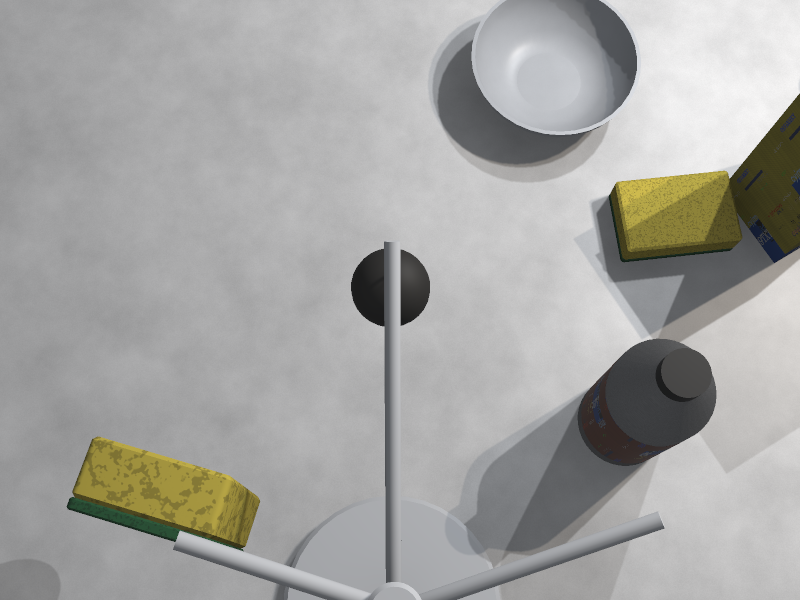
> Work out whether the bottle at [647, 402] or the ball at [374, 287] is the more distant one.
The bottle.
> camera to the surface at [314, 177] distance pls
Approximately 0.804 m.
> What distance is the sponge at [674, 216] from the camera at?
Approximately 0.769 m.
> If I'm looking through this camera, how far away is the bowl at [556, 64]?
Approximately 0.831 m.
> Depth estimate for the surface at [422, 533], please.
Approximately 0.713 m.
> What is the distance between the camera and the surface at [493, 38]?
Approximately 0.818 m.
